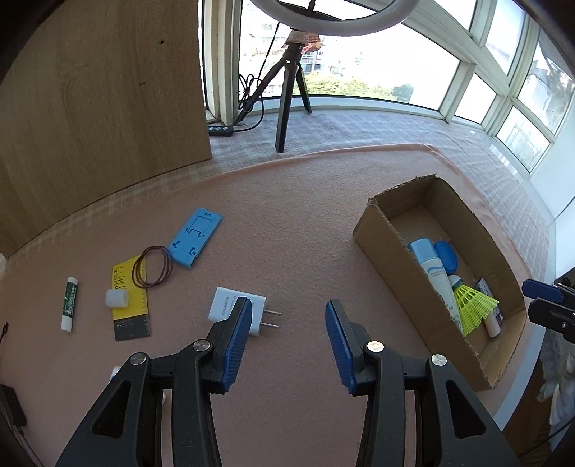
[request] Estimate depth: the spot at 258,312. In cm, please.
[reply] 18.5 centimeters
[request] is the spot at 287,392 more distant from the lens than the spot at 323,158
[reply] Nope
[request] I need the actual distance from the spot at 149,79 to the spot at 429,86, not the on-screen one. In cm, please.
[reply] 88.7 centimeters
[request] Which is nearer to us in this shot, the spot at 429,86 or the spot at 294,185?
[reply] The spot at 294,185
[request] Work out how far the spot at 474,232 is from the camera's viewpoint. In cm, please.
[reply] 24.0 centimeters
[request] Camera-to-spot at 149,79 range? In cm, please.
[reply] 18.7 centimeters
